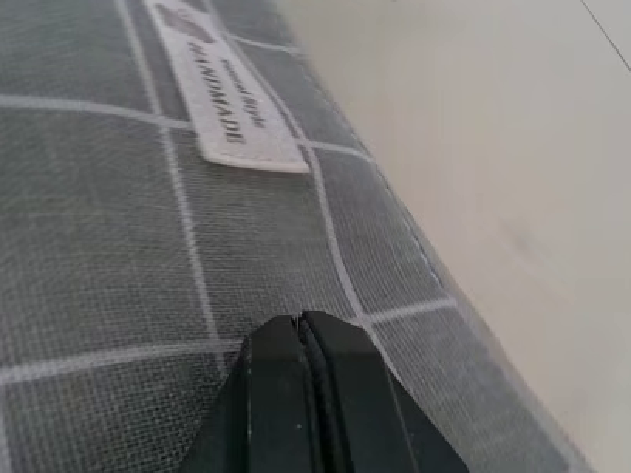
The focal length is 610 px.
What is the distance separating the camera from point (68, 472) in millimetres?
73

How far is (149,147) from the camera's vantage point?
0.107m

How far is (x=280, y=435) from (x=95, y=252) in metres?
0.044

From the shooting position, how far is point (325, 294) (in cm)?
11.1

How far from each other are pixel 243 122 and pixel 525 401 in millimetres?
79

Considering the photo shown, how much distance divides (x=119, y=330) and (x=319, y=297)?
37 mm

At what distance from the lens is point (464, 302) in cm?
13.5

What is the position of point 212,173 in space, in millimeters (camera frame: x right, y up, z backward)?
(-19, 11, -112)

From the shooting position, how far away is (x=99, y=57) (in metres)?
0.110

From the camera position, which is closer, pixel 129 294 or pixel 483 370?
pixel 129 294

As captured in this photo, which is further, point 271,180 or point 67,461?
point 271,180

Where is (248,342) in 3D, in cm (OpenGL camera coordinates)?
(-0.9, -1.3, -7.6)

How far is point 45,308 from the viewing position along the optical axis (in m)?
0.082

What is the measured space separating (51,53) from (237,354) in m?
0.061

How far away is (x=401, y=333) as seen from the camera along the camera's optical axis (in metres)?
0.116

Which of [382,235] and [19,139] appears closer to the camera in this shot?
[19,139]

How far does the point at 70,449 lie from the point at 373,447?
4.0 cm

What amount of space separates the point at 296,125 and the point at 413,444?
0.083 meters

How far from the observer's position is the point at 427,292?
130mm

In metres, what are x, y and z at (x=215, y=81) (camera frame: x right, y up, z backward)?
(-0.021, 0.032, -0.126)

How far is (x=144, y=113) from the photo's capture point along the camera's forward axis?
110 millimetres
